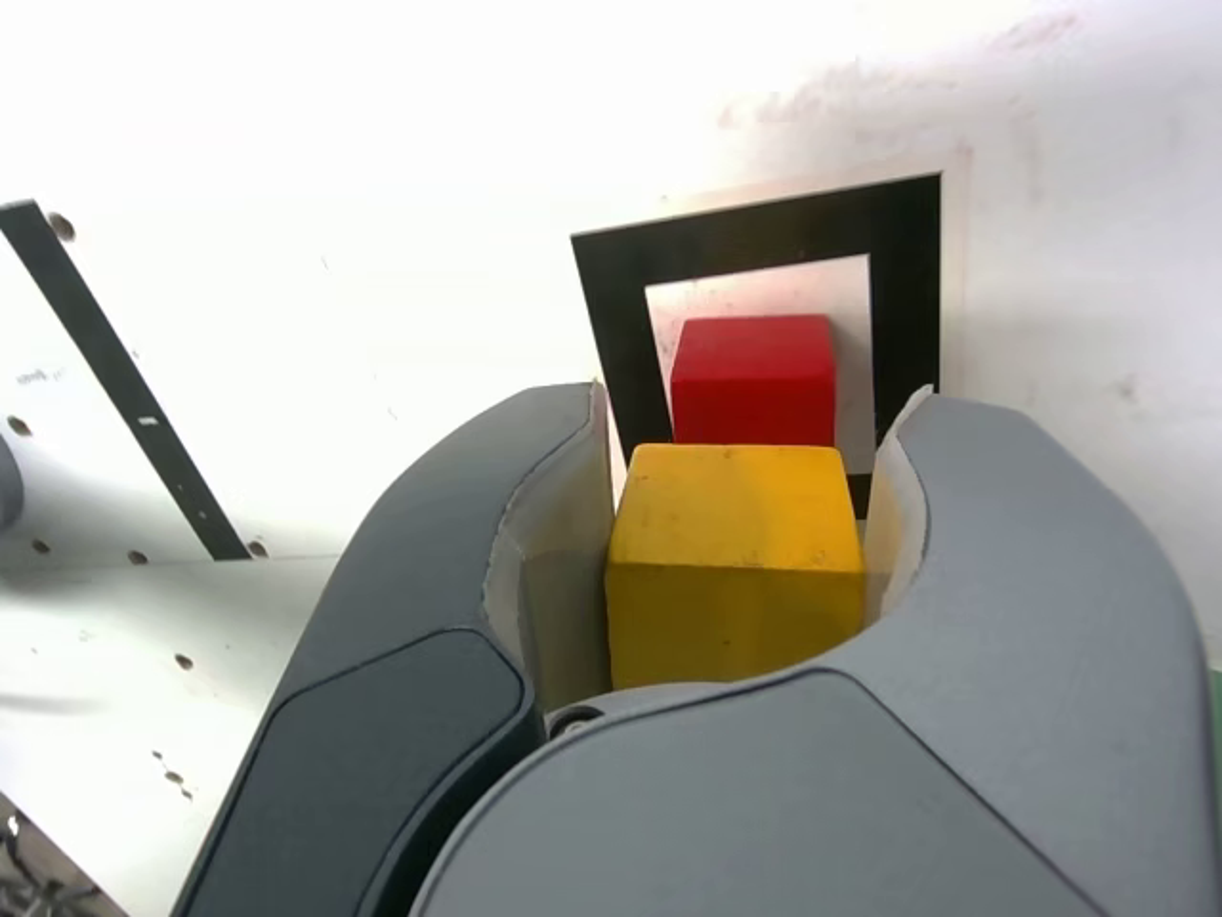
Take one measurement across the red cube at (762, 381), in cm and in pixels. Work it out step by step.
True size ~ 3.8 cm
Endpoints: (671, 381), (835, 381)
Apparent size = 835 - 671 = 164 px
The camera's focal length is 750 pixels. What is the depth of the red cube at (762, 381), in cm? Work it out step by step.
Distance from the camera = focal length * true size / apparent size = 750 * 3.8 / 164 = 17.4 cm
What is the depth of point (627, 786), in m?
0.056
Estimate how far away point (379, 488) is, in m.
0.276
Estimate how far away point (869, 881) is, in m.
0.049
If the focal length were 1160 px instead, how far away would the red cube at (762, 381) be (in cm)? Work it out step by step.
Distance from the camera = focal length * true size / apparent size = 1160 * 3.8 / 164 = 26.9 cm
